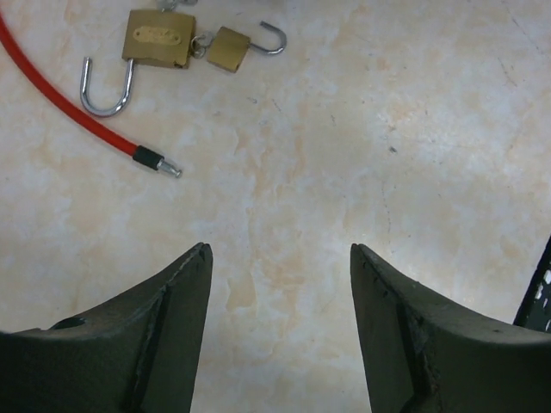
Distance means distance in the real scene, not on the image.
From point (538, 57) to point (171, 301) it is 41.2 centimetres.
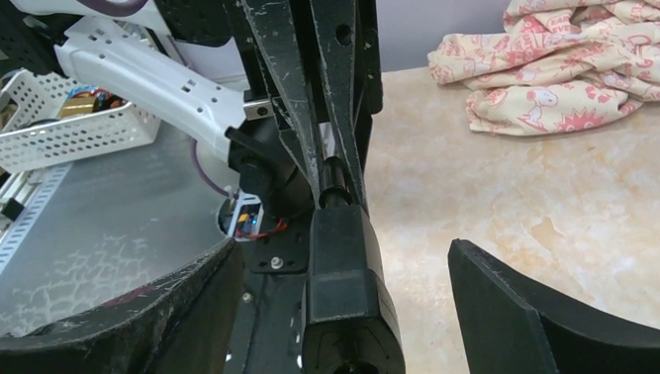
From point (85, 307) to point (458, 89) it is 57.5 centimetres.
